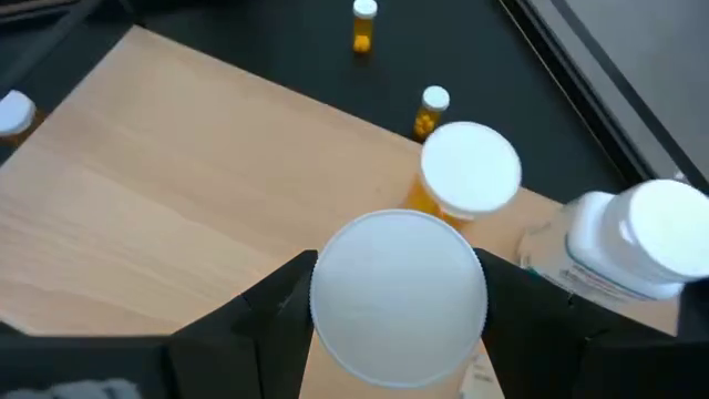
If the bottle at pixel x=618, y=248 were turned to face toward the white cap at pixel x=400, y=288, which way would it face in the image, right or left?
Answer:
left
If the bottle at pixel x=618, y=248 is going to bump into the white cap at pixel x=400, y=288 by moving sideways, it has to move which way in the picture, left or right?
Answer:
left
